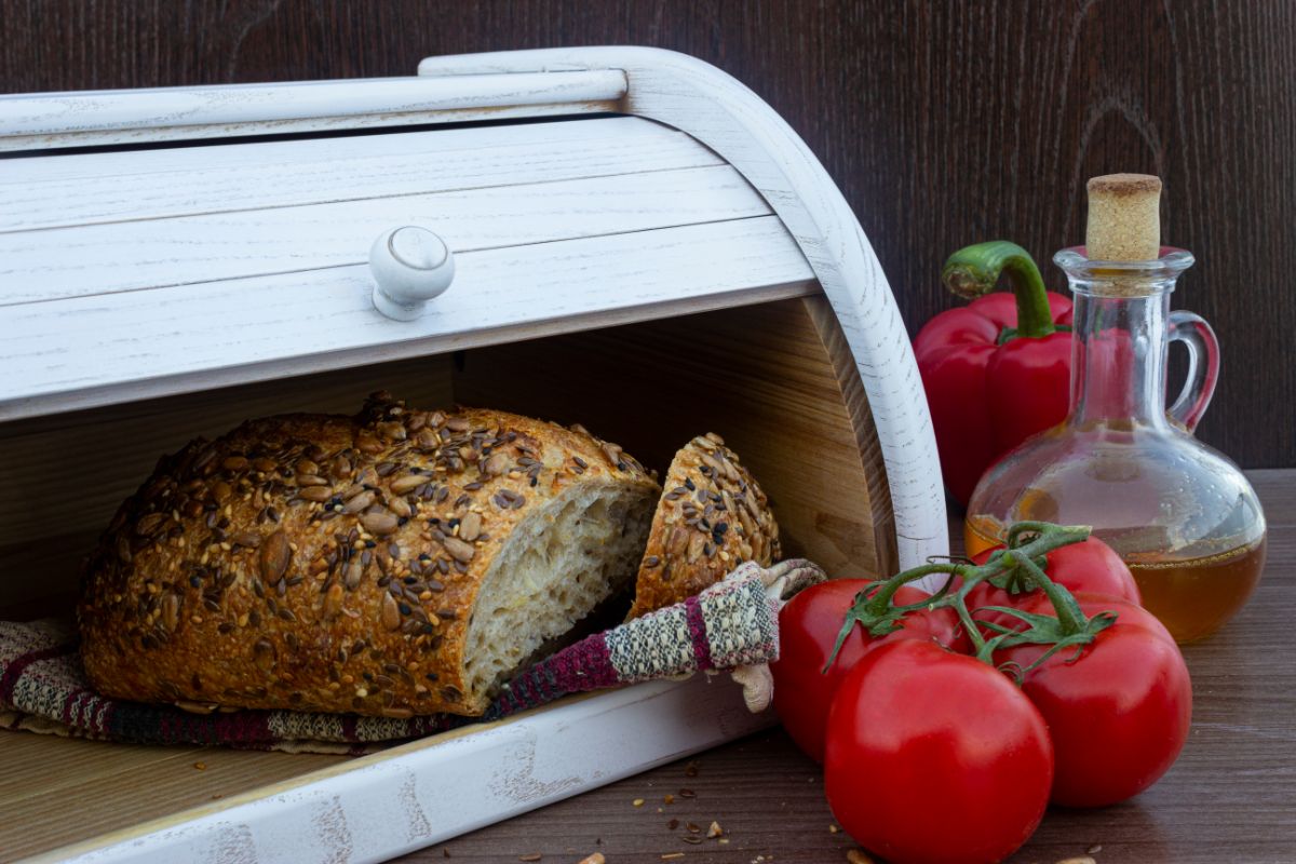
In the real world, the longest dimension of the loaf of bread seen at 363,559 is about 22.5 centimetres.
Taking its longest dimension, the glass oil bottle measures about 17.1 centimetres.
From the camera's viewpoint, the closer of the loaf of bread seen at 363,559 and the red bell pepper is the loaf of bread.
